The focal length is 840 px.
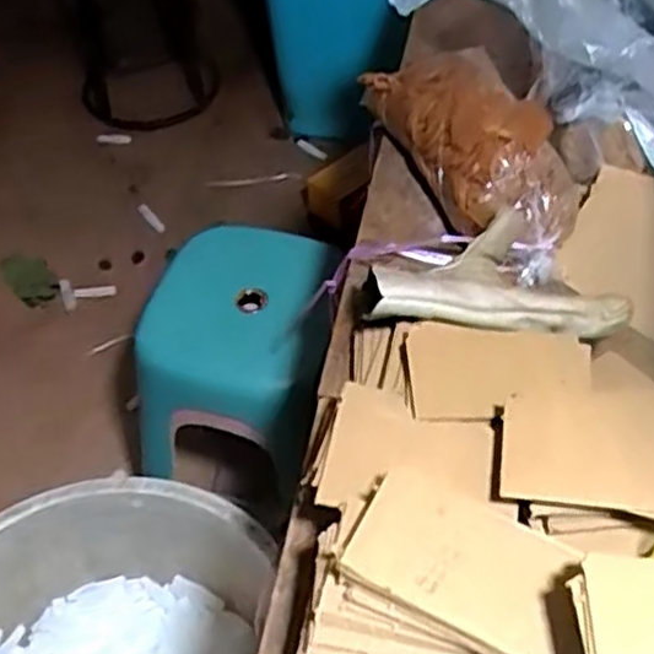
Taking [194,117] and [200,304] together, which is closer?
[200,304]

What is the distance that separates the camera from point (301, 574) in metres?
0.64

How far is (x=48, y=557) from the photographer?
121.1cm

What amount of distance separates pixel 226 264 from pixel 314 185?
749mm

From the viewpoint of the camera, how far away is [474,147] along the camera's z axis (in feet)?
2.73

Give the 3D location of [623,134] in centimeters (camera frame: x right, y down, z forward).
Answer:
(30.0, -19.5, 83.9)

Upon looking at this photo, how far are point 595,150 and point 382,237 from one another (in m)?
0.24

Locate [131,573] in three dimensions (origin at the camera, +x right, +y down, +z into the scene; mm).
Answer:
(-291, 368, 1274)

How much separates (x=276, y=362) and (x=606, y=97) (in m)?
0.54

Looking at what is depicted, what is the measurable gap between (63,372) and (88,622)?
66.3 centimetres

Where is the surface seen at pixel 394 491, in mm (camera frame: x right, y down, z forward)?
(45, 108, 558)

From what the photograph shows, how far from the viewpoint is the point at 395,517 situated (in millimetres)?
540

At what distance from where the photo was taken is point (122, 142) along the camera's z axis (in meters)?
2.17

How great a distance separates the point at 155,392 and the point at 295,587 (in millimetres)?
618

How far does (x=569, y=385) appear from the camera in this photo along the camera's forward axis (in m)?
0.64

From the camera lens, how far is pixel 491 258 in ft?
2.52

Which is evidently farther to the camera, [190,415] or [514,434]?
[190,415]

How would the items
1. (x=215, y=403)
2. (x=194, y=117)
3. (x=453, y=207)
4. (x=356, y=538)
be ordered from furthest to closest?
1. (x=194, y=117)
2. (x=215, y=403)
3. (x=453, y=207)
4. (x=356, y=538)

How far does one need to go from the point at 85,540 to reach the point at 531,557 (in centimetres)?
84.8

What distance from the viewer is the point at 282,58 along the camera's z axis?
2.17 m

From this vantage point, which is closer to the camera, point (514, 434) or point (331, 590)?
point (331, 590)

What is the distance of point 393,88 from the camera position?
92.6 centimetres

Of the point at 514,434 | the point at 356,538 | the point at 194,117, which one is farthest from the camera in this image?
the point at 194,117
